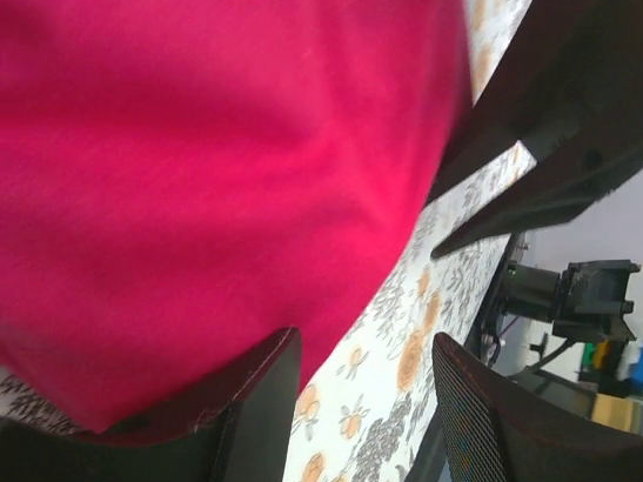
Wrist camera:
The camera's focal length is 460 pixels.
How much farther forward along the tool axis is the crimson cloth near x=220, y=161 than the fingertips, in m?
0.017 m in the pointing direction.
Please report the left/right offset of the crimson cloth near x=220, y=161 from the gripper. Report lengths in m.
0.036 m to the left, more or less.
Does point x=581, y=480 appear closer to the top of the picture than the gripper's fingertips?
No.
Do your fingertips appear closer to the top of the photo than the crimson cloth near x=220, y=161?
No.
